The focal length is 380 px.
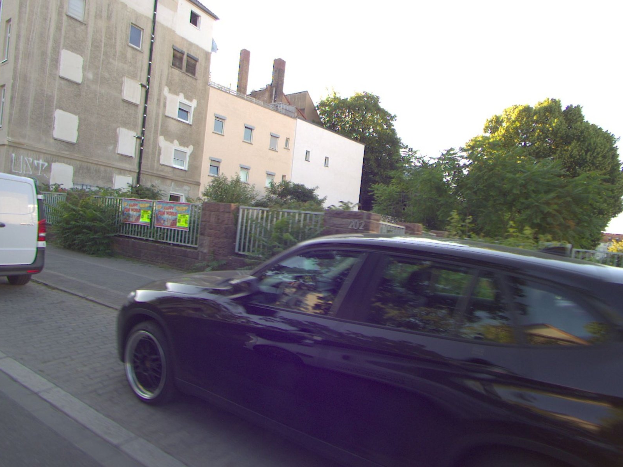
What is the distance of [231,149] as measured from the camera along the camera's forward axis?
35.0m

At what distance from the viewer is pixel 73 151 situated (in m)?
24.9

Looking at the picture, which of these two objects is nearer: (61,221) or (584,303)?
(584,303)

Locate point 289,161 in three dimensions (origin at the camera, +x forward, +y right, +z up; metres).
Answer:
(39.71, -2.29, 7.09)

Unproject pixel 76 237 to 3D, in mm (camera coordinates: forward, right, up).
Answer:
(11567, -7025, -111)

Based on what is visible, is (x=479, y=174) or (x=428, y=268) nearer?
(x=428, y=268)

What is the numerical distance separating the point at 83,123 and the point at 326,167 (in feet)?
81.0

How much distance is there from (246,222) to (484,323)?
25.2 feet

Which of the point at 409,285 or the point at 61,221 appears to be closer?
the point at 409,285

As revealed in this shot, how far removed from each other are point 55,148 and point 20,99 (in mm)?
2999

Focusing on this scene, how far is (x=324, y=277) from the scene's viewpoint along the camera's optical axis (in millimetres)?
3694

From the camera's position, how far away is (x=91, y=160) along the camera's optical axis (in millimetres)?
25822

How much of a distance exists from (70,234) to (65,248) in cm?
84

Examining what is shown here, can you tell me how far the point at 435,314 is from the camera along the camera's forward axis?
3369 millimetres

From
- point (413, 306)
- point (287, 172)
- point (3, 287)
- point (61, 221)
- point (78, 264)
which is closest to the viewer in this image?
point (413, 306)

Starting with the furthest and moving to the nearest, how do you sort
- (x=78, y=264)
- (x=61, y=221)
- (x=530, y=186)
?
(x=530, y=186) > (x=61, y=221) > (x=78, y=264)

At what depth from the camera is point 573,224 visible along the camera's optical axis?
497 inches

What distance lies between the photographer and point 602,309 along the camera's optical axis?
1.69m

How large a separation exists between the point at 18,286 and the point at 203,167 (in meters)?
28.0

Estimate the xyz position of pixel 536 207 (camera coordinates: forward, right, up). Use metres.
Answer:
(12.70, 7.47, 0.83)

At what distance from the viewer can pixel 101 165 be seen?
2626 centimetres

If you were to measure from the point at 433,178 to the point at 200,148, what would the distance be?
23.1 metres

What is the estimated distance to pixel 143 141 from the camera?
2860cm
